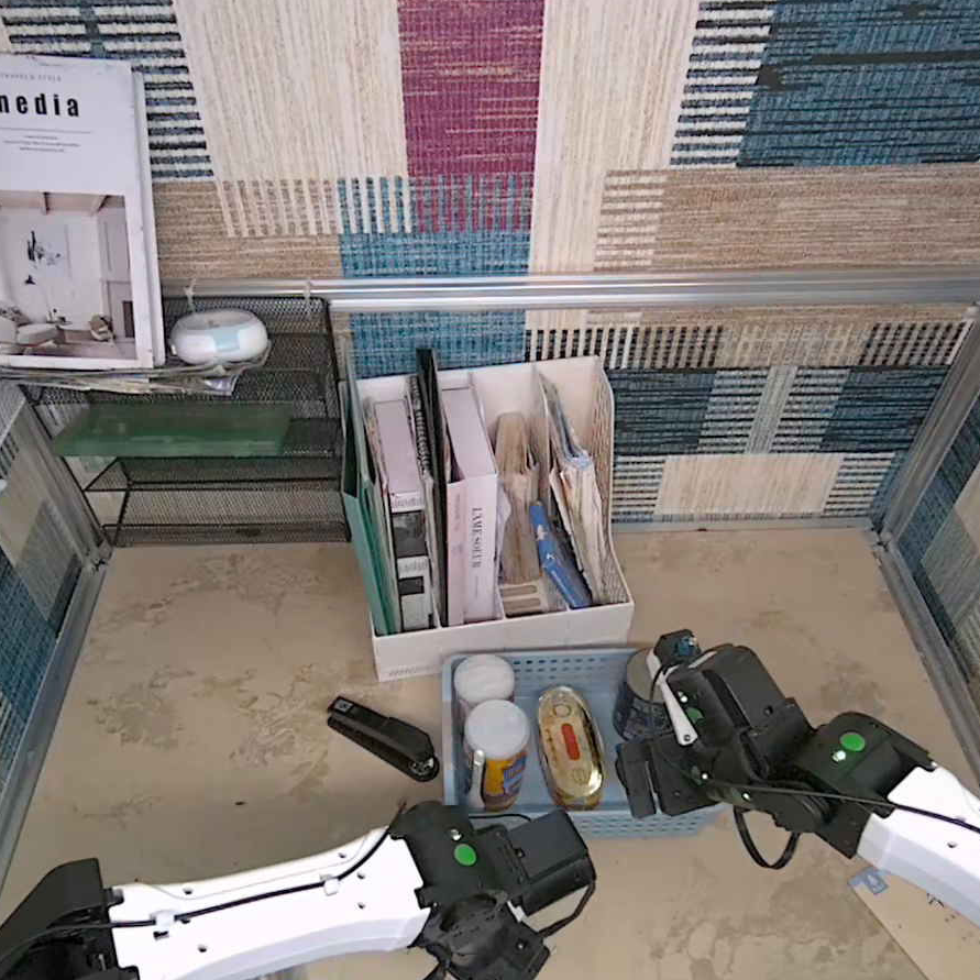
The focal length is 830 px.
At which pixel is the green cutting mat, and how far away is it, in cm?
(105, 430), 99.4 cm
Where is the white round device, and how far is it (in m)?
(200, 336), 0.897 m
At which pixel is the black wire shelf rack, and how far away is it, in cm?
(268, 454), 96.2 cm
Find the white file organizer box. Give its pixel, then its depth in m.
(499, 498), 0.958 m
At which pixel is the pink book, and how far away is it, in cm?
(470, 449), 96.4 cm
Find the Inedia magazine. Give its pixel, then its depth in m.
(59, 194), 0.783 m
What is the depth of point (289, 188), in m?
0.88
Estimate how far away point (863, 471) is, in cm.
120.5
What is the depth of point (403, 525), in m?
0.95
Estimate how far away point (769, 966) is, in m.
0.85
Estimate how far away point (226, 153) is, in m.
0.85
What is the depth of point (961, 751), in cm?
100.9
